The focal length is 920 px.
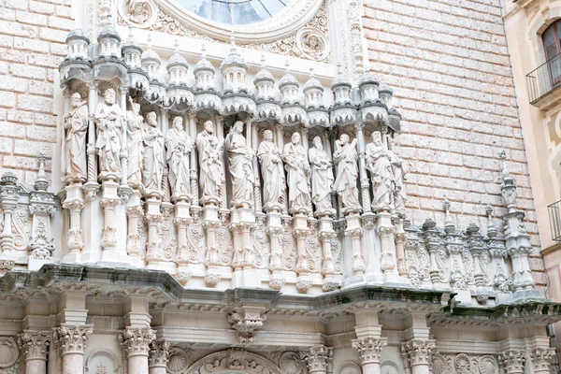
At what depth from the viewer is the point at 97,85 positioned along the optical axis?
1291 centimetres

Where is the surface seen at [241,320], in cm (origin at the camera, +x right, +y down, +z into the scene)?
(-55, 188, 1298)

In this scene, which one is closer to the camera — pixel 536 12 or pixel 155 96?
pixel 155 96

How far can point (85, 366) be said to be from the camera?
11.8 m

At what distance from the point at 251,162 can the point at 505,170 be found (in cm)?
539

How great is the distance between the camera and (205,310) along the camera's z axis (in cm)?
1302

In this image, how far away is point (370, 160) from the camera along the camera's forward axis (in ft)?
47.3

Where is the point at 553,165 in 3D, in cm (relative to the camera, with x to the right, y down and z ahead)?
(505, -39, 1698)

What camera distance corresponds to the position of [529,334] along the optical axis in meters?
15.3

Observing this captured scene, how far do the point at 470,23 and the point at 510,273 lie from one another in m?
5.18

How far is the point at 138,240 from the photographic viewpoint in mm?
12570

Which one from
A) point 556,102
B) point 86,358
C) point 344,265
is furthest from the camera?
point 556,102

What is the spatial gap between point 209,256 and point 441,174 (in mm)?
5225

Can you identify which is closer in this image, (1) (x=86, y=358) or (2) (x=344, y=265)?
(1) (x=86, y=358)

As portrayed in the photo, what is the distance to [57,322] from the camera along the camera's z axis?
1190 cm

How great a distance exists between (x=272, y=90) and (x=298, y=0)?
2.46m

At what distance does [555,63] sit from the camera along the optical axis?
57.0 ft

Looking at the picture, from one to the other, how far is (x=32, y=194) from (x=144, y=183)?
1.57 metres

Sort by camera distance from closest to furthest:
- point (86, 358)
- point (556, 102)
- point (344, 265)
point (86, 358) < point (344, 265) < point (556, 102)

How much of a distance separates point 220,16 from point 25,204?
5295 millimetres

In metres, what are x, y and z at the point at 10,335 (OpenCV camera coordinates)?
(-3.50, 1.92, 11.93)

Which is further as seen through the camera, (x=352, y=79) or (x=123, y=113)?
(x=352, y=79)

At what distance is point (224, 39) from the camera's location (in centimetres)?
1515
